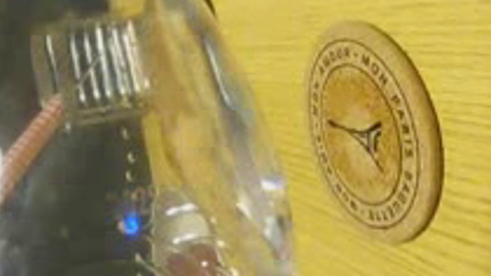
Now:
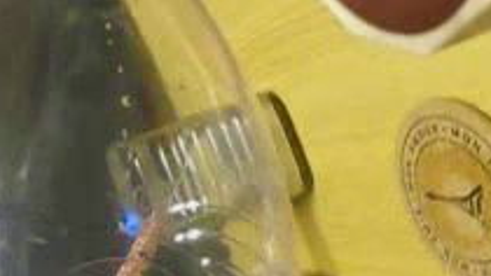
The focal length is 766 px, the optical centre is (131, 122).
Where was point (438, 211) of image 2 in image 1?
[336, 141]
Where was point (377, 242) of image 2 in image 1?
hidden
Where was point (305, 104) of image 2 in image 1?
[228, 8]
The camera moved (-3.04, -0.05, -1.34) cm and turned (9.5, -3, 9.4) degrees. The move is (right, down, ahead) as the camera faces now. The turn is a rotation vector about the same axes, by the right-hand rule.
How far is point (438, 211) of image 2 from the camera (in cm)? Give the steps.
Match in image 1: (336, 141)
Lens distortion: too large to triangulate
Depth by eye ≈ 32.3 cm
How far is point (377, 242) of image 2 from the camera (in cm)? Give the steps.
Match in image 1: hidden, so can't triangulate
Depth by eye ≈ 38.3 cm
